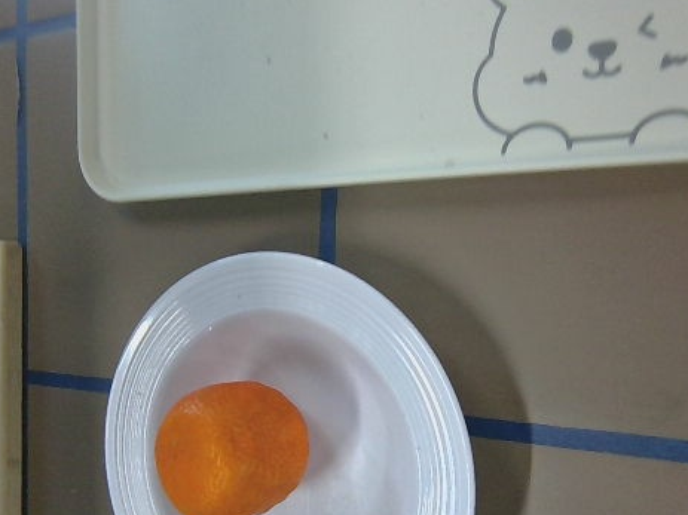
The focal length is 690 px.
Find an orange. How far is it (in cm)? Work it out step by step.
Pixel: (231, 450)
Opposite edges: (159, 475), (305, 426)
Apparent span = sqrt((305 - 159)^2 + (475 - 426)^2) = 154 px
Real span: about 7.7 cm
Distance = focal length * real span / apparent span = 690 * 7.7 / 154 = 34.5 cm
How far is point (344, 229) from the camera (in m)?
0.365
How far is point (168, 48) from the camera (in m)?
0.409
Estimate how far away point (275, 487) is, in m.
0.338
